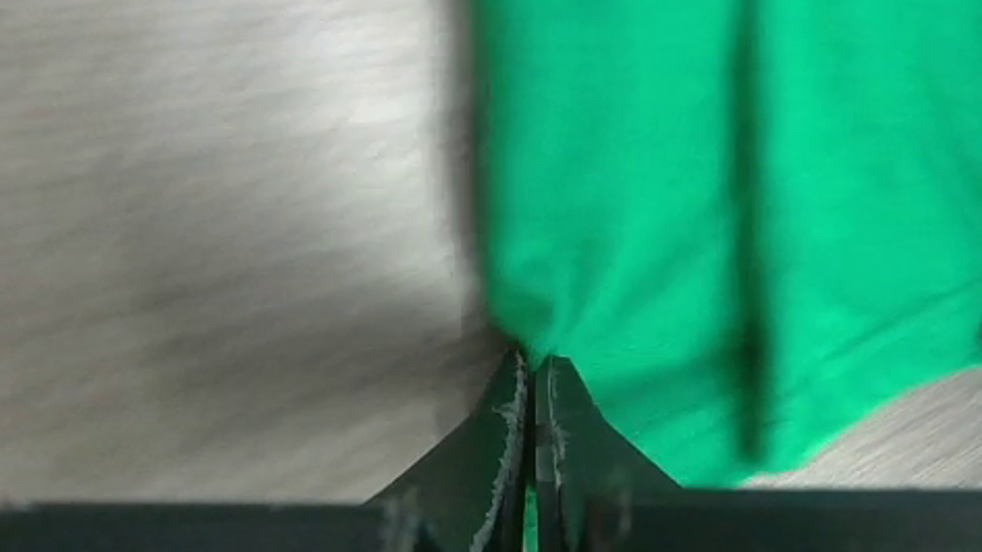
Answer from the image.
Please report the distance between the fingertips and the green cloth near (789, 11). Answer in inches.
3.4
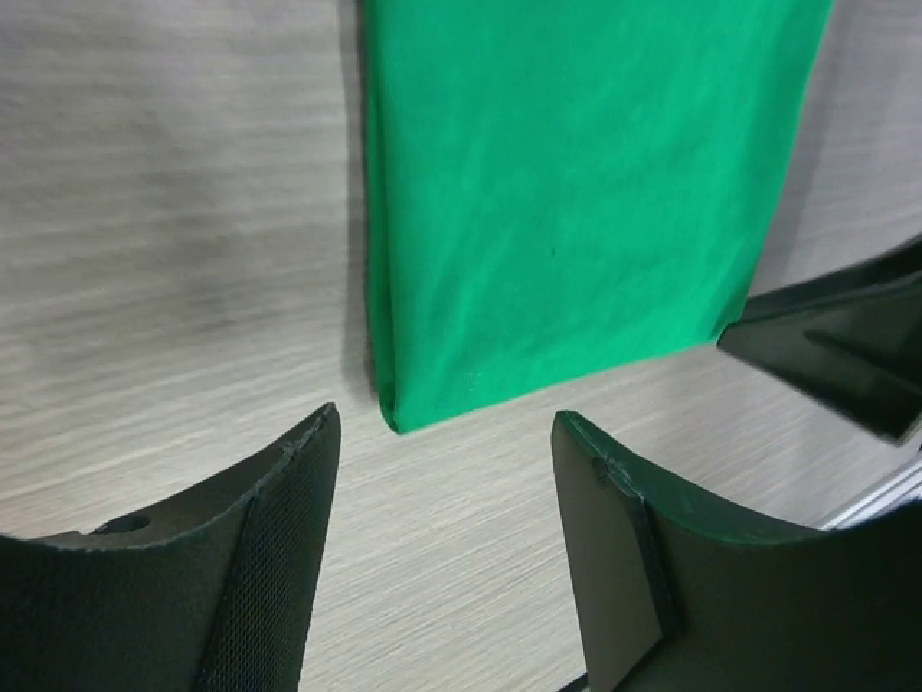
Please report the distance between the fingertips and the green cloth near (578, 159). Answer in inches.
3.9
